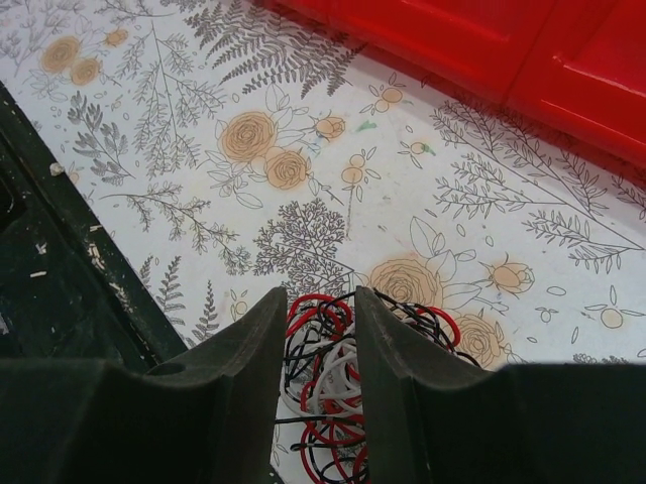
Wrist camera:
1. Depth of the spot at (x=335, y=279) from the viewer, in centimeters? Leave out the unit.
22.0
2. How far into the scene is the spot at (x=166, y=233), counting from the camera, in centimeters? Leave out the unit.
25.6
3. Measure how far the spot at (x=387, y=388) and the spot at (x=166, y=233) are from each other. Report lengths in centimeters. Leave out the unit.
21.7
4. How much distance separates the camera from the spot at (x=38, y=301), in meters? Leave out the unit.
0.265
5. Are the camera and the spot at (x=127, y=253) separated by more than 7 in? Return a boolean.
True
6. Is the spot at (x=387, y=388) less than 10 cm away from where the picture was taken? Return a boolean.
True
